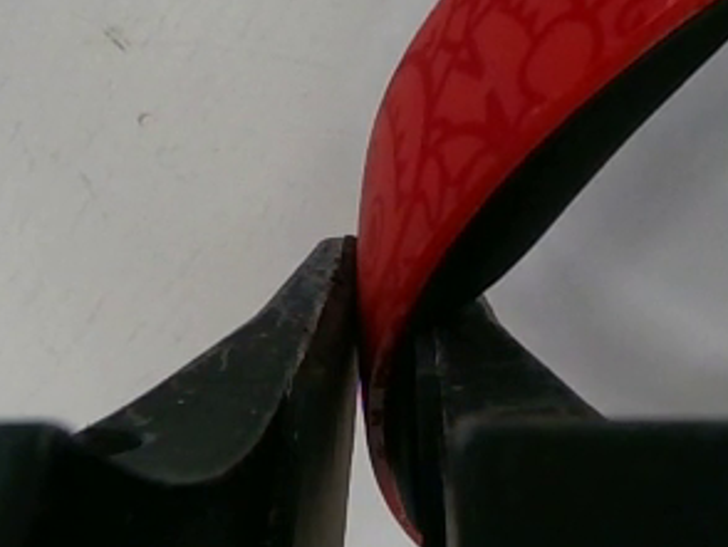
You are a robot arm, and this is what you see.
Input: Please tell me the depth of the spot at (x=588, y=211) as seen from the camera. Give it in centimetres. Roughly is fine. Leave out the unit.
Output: 21
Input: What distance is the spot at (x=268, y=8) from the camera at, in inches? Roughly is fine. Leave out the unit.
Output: 8
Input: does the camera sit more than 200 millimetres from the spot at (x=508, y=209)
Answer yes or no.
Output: no
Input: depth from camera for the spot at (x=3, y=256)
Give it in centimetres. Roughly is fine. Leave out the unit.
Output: 26
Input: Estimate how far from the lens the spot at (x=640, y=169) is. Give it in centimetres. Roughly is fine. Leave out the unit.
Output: 20
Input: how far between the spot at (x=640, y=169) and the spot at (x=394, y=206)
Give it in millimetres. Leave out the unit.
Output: 114
